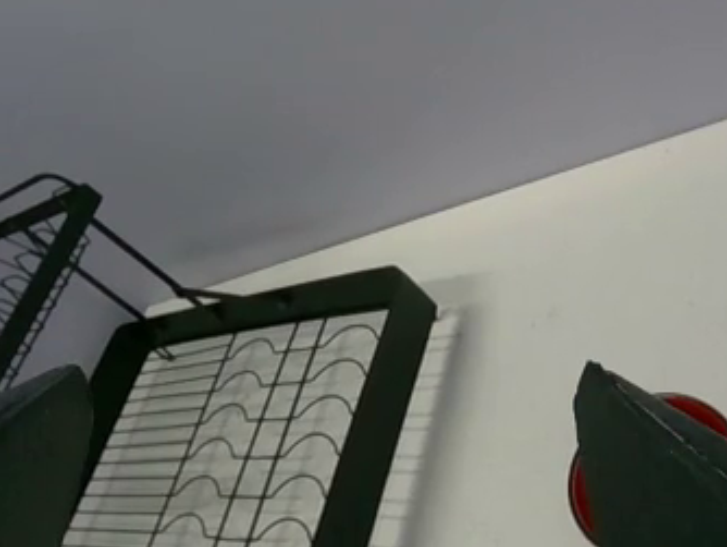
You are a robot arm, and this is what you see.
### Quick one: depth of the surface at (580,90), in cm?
Looking through the camera, the surface at (580,90) is about 64.4 centimetres away.

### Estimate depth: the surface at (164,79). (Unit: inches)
Along the camera's viewing axis, the surface at (164,79) is 28.9 inches out.

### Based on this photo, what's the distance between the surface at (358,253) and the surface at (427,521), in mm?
As the crow flies, the surface at (358,253) to the surface at (427,521) is 319 millimetres.

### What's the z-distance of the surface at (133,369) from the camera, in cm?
The depth of the surface at (133,369) is 91.9 centimetres.

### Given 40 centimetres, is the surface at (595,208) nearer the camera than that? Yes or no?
no

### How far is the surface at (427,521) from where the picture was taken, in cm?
The z-distance from the camera to the surface at (427,521) is 59.2 centimetres.

